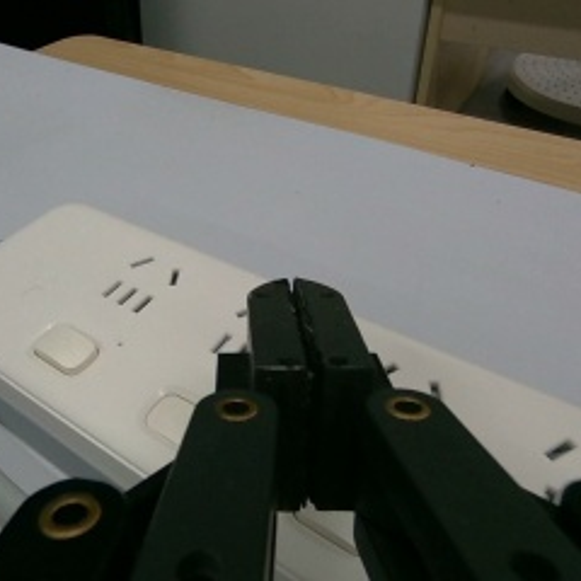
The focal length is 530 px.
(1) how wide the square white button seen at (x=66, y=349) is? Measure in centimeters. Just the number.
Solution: 1.1
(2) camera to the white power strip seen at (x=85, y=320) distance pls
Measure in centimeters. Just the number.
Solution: 15.2
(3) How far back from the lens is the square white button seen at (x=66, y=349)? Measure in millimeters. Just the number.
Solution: 142
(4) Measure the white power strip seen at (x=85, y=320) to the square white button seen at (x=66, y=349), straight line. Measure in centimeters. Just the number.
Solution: 1.3
